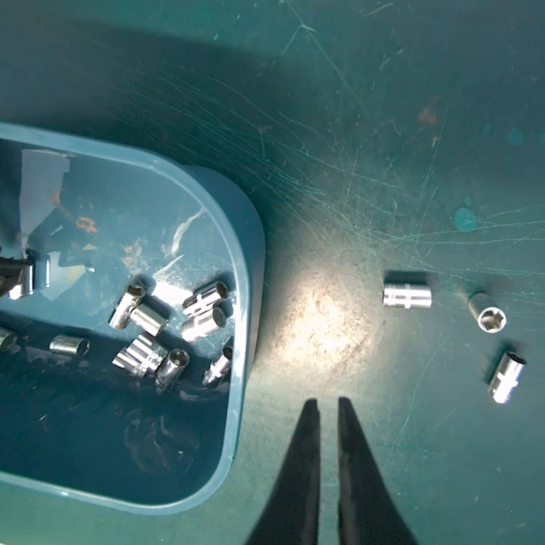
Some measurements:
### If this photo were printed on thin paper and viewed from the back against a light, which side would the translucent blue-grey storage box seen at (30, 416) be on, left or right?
right

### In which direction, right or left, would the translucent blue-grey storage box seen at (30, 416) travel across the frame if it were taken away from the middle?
left

